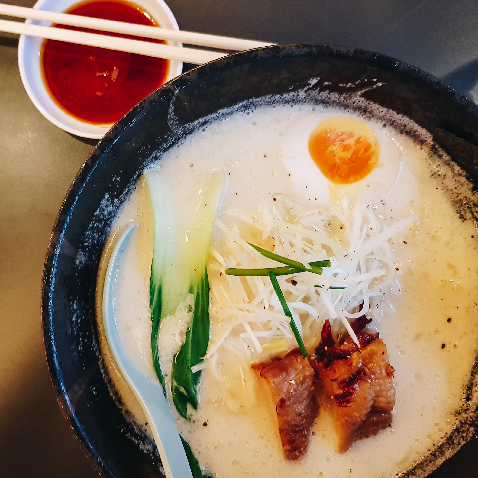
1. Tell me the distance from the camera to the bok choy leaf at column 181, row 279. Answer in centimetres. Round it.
Roughly 21 cm
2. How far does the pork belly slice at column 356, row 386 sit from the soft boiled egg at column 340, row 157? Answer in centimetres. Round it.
Roughly 10 cm
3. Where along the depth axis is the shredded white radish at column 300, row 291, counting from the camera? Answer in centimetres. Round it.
Roughly 20 cm
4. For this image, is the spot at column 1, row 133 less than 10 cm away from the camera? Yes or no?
No
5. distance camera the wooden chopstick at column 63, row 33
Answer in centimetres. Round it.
Roughly 21 cm
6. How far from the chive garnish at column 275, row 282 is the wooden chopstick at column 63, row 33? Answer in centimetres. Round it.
Roughly 15 cm
